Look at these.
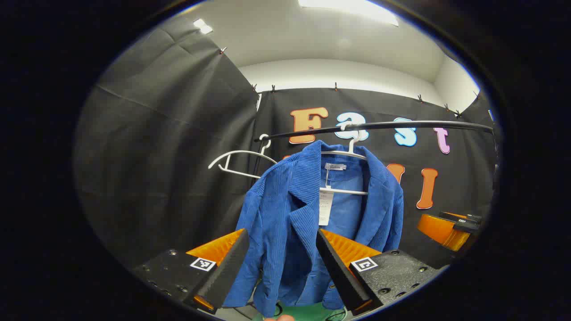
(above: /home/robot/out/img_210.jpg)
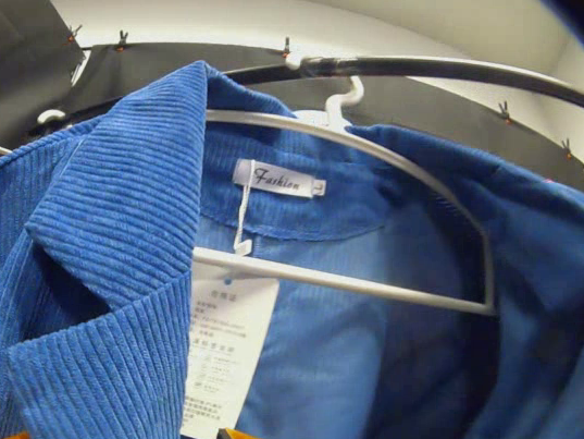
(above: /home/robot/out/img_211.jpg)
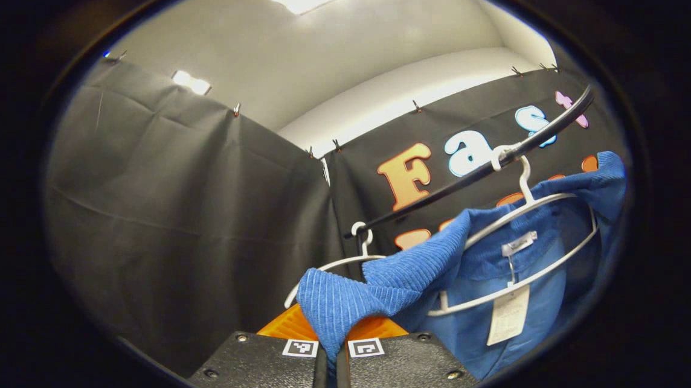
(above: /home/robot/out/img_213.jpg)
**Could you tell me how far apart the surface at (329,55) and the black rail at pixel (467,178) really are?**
Approximately 1870 mm.

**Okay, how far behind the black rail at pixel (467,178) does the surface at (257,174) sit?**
Approximately 449 mm.

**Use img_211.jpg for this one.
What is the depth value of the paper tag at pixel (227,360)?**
Approximately 153 mm.

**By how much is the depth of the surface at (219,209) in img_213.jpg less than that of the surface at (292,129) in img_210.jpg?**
470 mm.

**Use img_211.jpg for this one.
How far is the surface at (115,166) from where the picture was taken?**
Approximately 118 mm.

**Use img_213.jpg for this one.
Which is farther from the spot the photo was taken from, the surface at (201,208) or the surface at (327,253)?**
The surface at (327,253).

